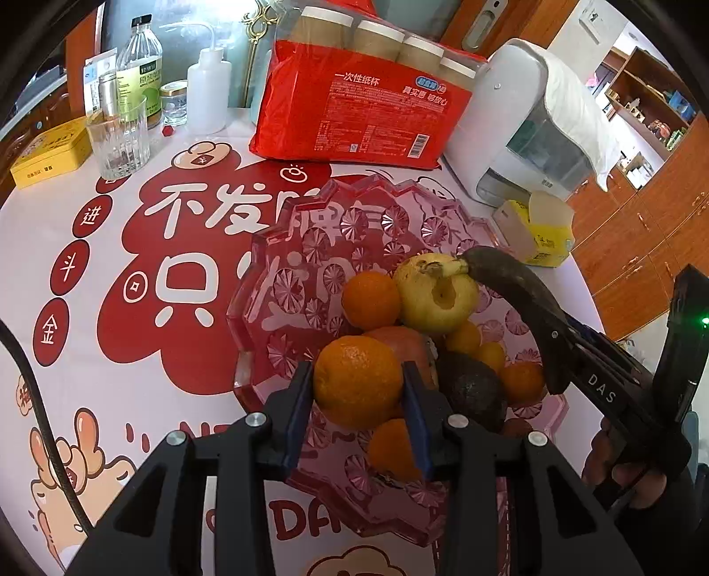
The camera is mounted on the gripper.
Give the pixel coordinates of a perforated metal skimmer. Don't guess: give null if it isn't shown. null
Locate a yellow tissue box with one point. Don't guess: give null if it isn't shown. 538,231
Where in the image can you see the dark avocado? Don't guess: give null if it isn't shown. 474,390
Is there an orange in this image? Yep
